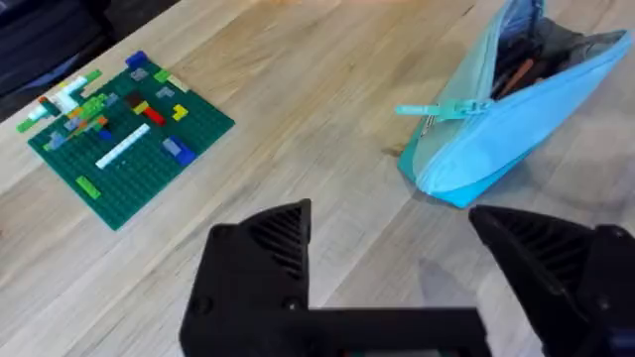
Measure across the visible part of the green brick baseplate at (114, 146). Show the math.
True size ≈ 15.8 cm
Edge pixels: (70, 187), (182, 86)
Apparent size = √((182 - 70)² + (187 - 86)²) = 151 px
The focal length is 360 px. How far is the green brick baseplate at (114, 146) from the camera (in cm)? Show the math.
Distance = focal length · true size / apparent size = 360 · 15.8 / 151 = 37.7 cm
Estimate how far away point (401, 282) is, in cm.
31.1
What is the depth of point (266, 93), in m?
0.413
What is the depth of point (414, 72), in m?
0.415
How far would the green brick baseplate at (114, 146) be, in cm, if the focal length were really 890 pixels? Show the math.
Distance = focal length · true size / apparent size = 890 · 15.8 / 151 = 93.1 cm
